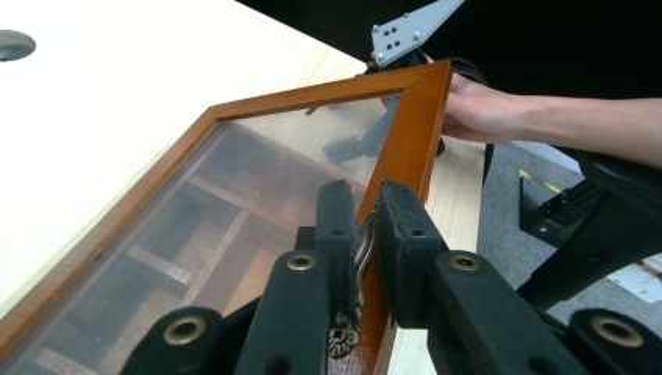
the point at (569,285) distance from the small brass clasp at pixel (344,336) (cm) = 54.3
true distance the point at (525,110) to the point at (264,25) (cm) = 35.7
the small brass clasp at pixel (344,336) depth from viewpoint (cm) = 8.4
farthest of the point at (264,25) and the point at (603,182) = point at (264,25)
